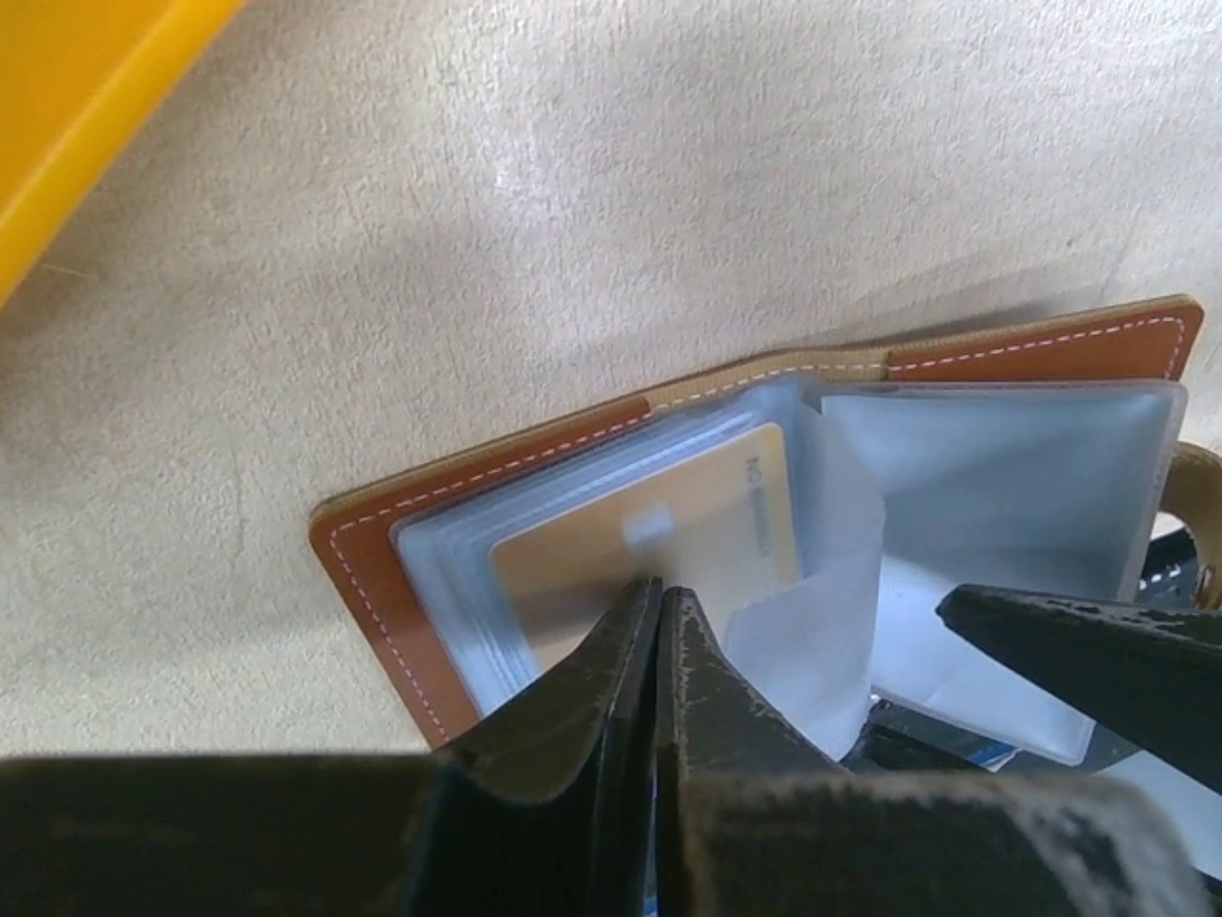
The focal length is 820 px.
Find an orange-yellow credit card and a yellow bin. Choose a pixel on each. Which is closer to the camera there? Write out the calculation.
Orange-yellow credit card: pixel (690, 526), depth: about 14.6 cm
Yellow bin: pixel (27, 81), depth: about 5.7 cm
Comparison: 5.7 < 14.6
Closer: yellow bin
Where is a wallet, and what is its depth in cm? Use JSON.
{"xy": [921, 463], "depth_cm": 15.5}
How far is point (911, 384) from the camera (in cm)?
14.6
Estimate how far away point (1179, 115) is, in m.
0.153
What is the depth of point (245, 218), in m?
0.100
